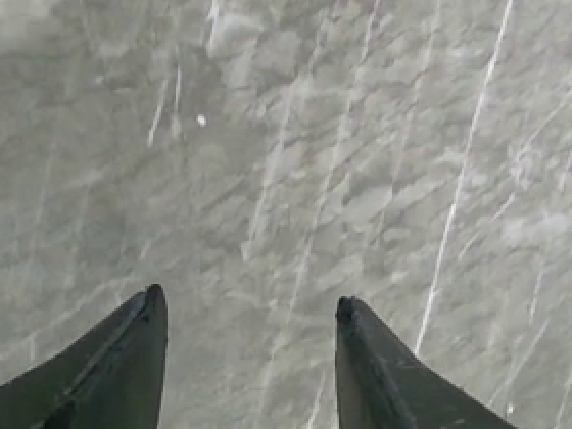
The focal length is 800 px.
Which is nearer to us in this shot, pixel (548, 362) or pixel (378, 72)?
pixel (378, 72)
What is the direct line distance between pixel (378, 72) and pixel (548, 362)?
about 0.205 m
distance from camera to pixel (419, 35)?
about 0.351 m
Where along the depth axis is pixel (342, 160), counting from the camera?
about 0.340 m
At what distance from the camera does pixel (432, 168) appear?
about 0.369 m
Tell me the distance from the camera to pixel (262, 246).
about 0.327 m
How far is it from pixel (262, 246) over to pixel (342, 160)?
about 0.051 m
How far off is pixel (254, 366) from whoever took this picture?
about 0.336 m
